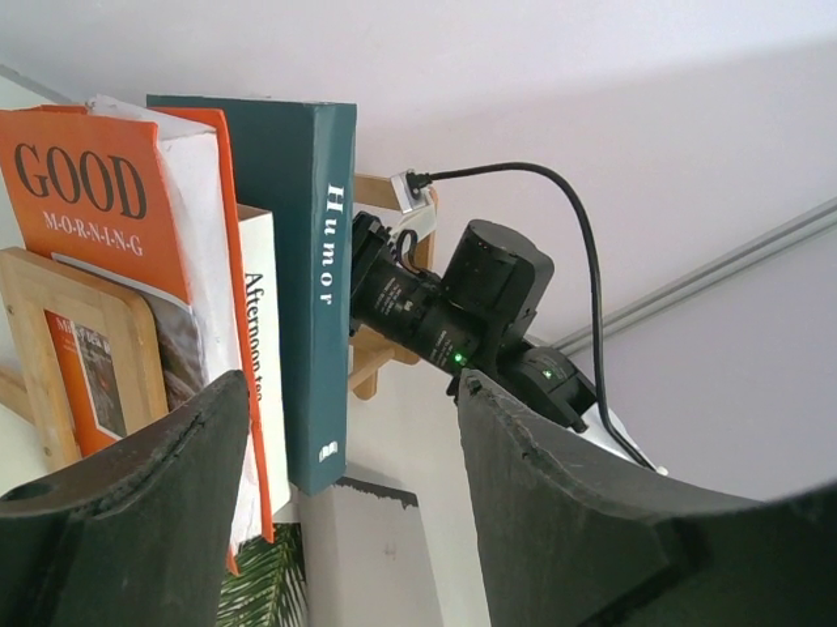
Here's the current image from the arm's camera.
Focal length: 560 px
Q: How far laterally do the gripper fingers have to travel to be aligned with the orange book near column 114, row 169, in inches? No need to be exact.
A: 5 in left
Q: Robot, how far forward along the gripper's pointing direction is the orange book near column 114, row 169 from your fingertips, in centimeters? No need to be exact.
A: About 15 cm
